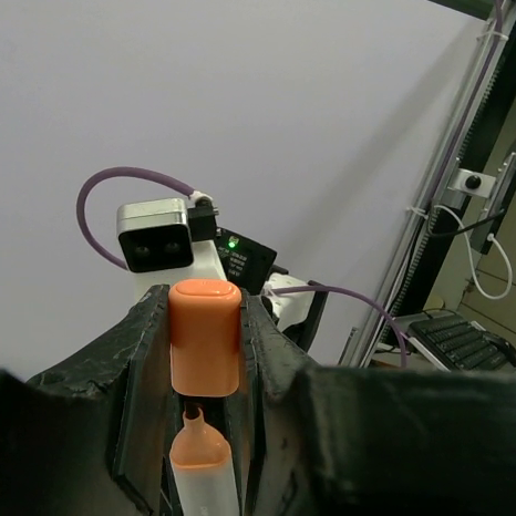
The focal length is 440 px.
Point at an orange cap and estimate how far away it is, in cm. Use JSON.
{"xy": [205, 306], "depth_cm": 12.1}
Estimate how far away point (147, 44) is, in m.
0.715
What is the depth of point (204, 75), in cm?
72.2
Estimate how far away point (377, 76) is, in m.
0.717
